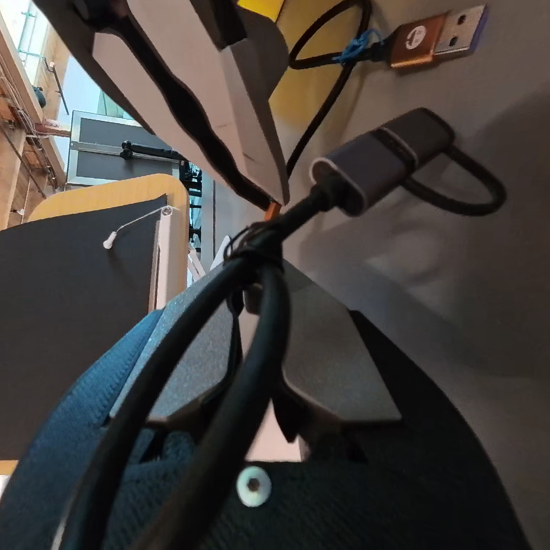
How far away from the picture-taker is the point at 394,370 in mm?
77

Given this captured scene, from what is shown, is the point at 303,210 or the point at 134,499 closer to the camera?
the point at 134,499

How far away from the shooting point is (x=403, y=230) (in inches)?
5.09

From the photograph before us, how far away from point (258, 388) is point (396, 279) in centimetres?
10.2

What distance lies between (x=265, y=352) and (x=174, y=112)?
12.0cm

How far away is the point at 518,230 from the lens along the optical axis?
9.0 cm

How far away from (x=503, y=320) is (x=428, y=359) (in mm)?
30

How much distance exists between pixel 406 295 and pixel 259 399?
9.9cm

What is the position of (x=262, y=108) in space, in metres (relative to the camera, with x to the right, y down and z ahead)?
(-0.005, -0.064, 0.114)

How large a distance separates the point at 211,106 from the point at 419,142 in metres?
0.08

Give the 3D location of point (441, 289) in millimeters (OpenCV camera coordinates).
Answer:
(60, 5, 111)

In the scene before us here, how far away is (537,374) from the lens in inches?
3.27

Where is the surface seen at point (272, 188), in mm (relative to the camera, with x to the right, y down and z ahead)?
(-1, -39, 134)

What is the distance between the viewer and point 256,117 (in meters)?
0.11

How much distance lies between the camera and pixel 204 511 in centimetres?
3.9

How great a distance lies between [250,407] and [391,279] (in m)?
0.11

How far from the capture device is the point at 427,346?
0.11 meters

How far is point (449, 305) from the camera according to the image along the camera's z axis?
10.8 cm

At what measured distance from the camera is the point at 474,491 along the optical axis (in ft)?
0.18
